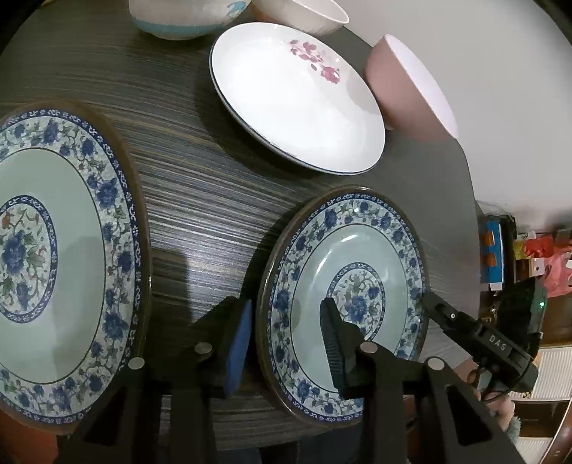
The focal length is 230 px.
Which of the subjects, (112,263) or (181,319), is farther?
(181,319)

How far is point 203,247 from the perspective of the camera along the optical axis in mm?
132

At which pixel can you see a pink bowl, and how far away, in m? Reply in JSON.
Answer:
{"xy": [401, 77], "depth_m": 0.154}

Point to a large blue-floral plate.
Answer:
(45, 252)

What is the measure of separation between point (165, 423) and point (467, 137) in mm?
771

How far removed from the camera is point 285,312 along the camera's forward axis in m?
0.14

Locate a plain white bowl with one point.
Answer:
(304, 9)

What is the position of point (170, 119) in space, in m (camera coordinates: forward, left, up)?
(0.130, 0.079, 0.078)

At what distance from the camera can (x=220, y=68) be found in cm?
12.7

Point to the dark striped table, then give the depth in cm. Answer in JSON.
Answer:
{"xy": [195, 170], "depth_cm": 13.6}

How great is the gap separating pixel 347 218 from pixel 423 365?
0.12 metres

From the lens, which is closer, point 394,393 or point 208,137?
point 394,393

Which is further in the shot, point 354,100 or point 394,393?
point 354,100

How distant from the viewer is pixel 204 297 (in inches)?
5.04

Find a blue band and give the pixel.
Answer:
[176, 29]

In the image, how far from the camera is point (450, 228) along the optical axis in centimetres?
33.2

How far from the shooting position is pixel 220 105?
147 millimetres

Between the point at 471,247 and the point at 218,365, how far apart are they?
0.56 m

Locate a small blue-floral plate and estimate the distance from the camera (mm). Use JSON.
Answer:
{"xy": [348, 274], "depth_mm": 176}

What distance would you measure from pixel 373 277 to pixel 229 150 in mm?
156

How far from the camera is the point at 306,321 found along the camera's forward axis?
151 mm

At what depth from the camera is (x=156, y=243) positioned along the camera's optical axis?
0.386 ft

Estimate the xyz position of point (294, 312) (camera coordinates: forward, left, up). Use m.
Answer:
(0.146, -0.006, -0.053)
